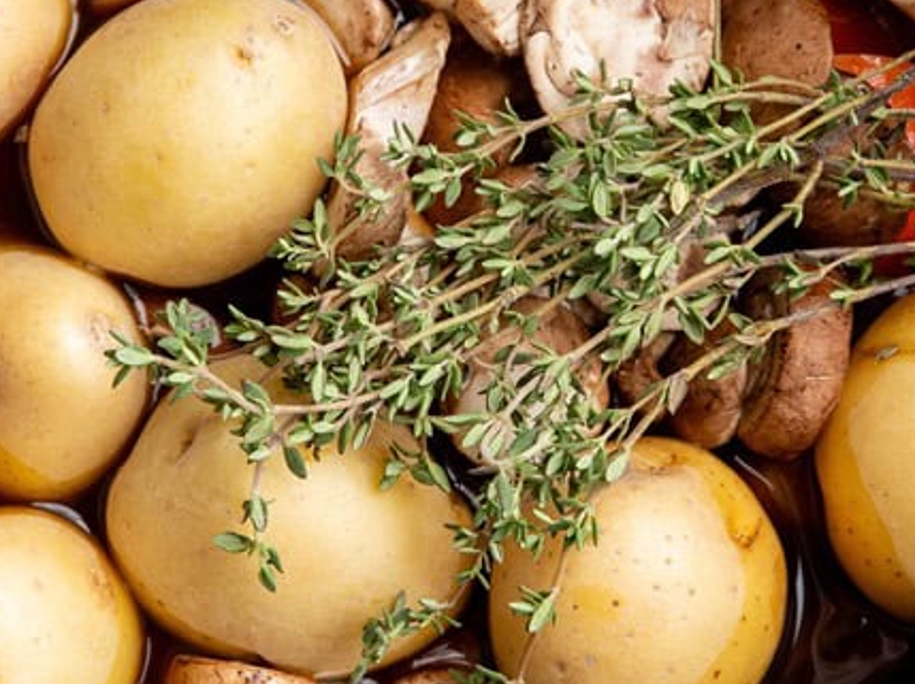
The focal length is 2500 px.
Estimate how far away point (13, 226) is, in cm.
39.7
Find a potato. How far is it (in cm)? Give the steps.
Position in the image: (306, 529)
Opposite edges: (107, 501), (461, 589)
Apparent size = sqrt((461 - 107)^2 + (589 - 501)^2) = 365 px
Actual size ≈ 5.5 cm
Depth = focal length * actual size / apparent size = 2500 * 5.5 / 365 = 37.7 cm
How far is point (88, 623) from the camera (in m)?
0.378
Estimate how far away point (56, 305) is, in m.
0.376
